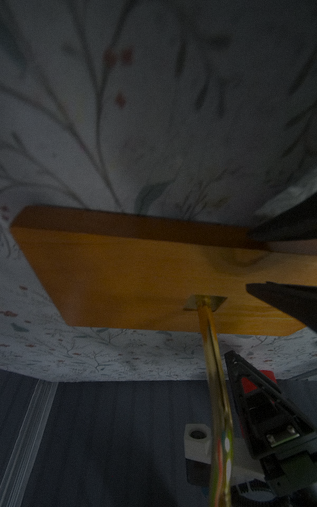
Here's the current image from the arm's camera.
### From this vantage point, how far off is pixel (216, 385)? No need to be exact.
11 cm

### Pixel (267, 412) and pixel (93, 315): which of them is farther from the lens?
Pixel (267, 412)

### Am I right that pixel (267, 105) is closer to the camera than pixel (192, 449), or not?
Yep

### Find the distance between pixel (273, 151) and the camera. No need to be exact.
8 cm

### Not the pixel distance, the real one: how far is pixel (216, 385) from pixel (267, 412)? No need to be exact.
14 cm

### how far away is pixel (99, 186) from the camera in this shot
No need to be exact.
9 cm

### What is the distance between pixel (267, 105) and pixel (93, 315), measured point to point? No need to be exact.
16 cm

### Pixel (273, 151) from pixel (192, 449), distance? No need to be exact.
30 cm

